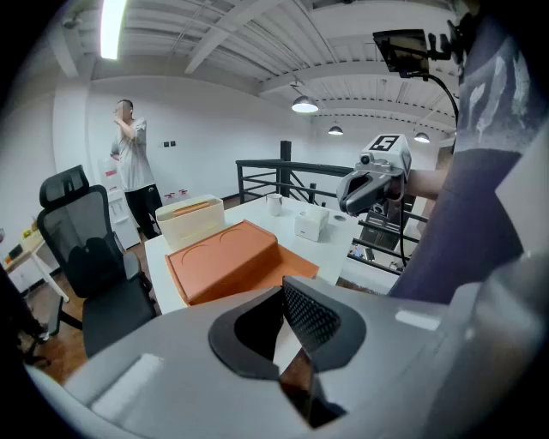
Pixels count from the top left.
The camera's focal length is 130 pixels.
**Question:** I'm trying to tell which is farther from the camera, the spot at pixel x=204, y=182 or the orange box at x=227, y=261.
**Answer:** the spot at pixel x=204, y=182

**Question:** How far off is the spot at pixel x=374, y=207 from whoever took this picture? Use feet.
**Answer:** 0.8 feet

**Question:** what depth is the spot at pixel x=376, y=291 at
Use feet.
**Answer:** 3.6 feet

